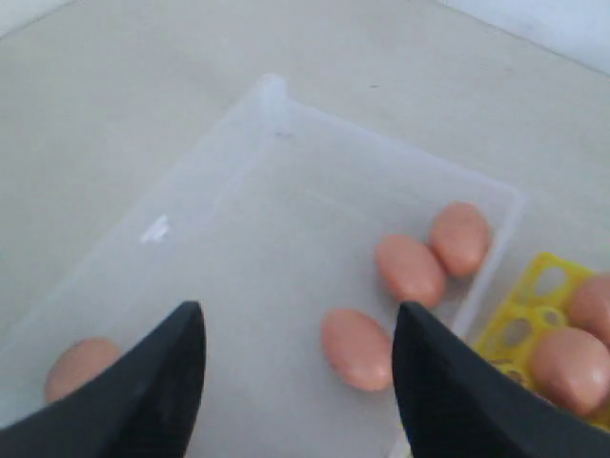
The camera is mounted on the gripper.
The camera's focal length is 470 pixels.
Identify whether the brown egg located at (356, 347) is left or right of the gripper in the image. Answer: right
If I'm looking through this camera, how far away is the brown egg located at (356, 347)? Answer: 29.9 centimeters
